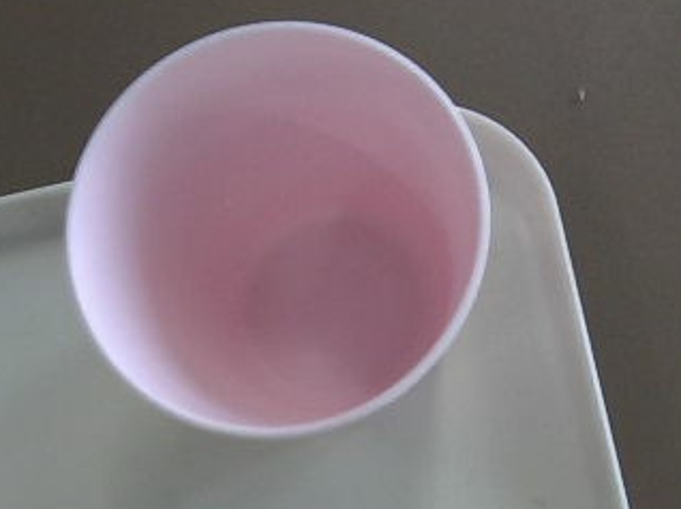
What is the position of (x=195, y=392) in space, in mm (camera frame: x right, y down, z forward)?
(-30, 29, 204)

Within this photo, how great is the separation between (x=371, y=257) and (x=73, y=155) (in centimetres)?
9.1

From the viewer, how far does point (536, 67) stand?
0.269 m

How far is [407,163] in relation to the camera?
0.214 metres

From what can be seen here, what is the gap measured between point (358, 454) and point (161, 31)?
13.2 cm

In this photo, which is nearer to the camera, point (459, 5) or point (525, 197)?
point (525, 197)

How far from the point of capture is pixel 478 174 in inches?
6.82

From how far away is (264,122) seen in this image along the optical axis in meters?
0.210

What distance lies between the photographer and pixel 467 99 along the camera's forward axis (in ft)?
0.882

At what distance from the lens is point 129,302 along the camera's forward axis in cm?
19.8

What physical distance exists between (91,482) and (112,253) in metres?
0.089

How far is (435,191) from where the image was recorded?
0.684ft

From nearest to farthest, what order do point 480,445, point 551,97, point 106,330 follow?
point 106,330, point 480,445, point 551,97

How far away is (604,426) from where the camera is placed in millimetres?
243

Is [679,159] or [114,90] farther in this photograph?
[114,90]

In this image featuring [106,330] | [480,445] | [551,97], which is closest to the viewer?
[106,330]

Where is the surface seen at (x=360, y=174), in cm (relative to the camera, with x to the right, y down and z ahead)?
(0.5, -1.9, 23.6)

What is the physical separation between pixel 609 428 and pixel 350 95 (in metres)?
0.109

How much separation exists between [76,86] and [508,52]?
12.1 cm

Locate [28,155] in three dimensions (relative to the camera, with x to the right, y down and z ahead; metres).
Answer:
(-0.088, -0.028, 0.282)

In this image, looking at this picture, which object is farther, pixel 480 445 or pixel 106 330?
pixel 480 445

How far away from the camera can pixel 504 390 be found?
0.812ft
